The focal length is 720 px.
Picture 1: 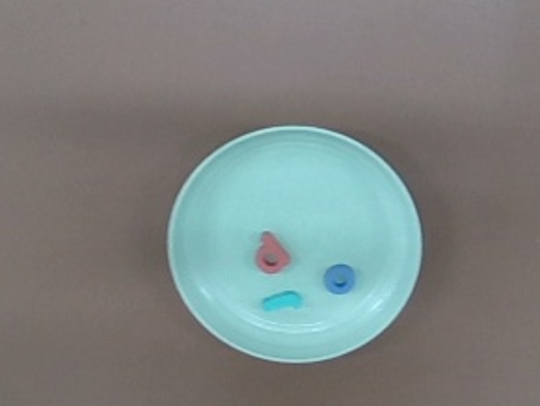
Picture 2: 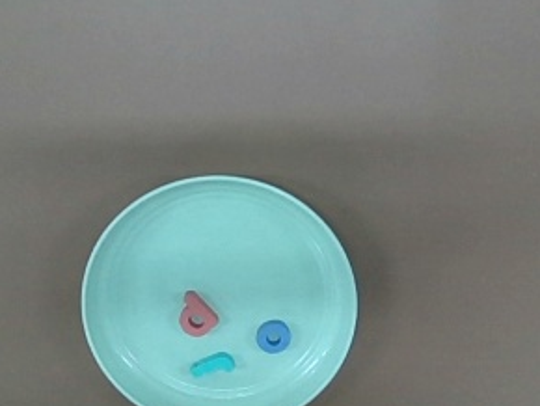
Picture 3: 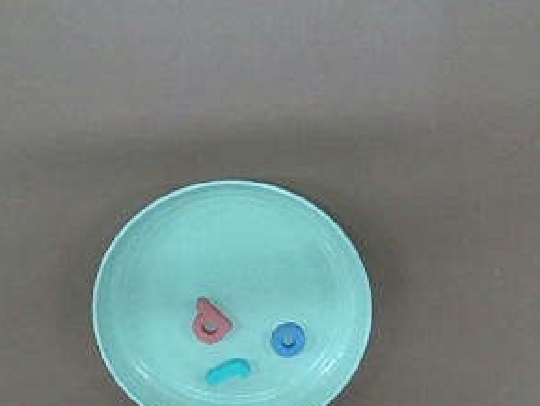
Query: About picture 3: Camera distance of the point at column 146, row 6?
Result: 48.4 cm
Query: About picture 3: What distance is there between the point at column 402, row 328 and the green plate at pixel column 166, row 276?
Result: 18.2 cm
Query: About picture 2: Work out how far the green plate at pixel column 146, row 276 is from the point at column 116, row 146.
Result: 9.9 cm
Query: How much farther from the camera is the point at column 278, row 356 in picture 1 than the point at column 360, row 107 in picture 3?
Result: 9.1 cm
